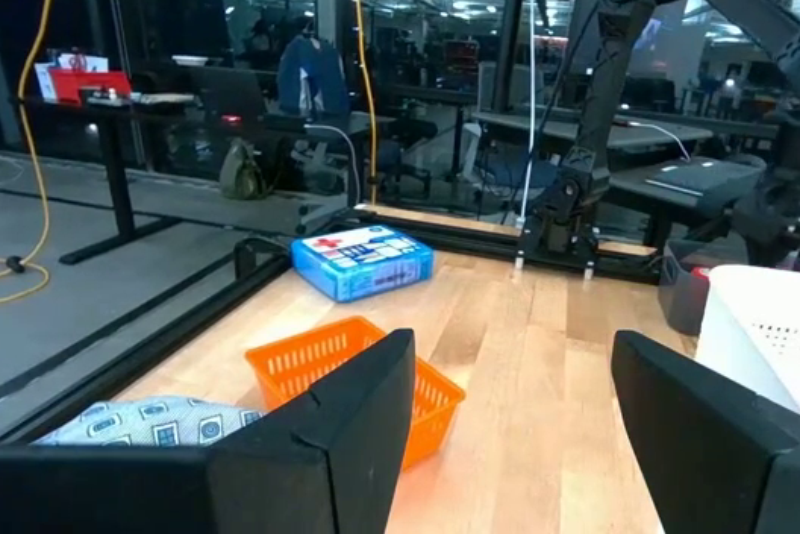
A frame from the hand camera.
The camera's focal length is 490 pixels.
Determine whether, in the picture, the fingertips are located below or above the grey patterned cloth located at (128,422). above
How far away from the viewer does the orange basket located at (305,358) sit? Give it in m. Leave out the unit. 0.471
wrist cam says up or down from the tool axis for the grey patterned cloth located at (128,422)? down
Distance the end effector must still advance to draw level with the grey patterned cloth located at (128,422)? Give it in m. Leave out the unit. 0.203
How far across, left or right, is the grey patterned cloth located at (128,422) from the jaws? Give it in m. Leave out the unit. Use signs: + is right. -0.262
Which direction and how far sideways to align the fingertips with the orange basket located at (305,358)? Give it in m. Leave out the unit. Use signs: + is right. -0.165
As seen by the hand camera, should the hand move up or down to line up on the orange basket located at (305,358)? down
